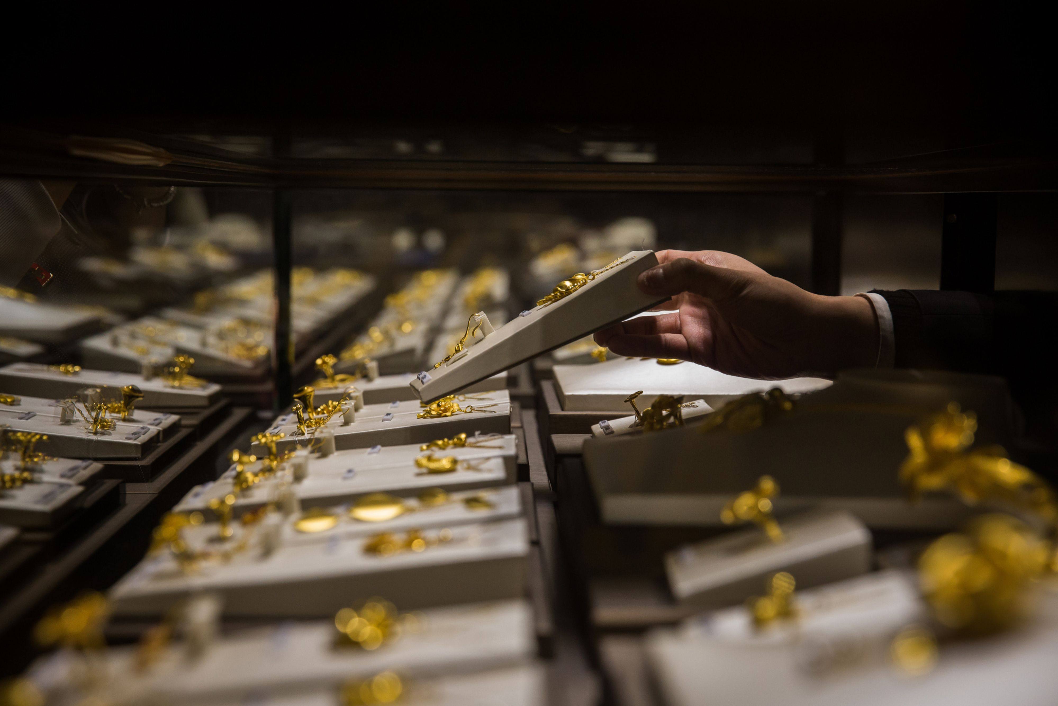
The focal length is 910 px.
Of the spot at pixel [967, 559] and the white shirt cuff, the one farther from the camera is the white shirt cuff.
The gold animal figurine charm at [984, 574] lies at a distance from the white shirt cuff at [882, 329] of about 28.2 cm.
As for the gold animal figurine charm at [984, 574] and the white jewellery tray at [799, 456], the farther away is the white jewellery tray.
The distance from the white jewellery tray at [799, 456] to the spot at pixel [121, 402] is 44.2 cm.
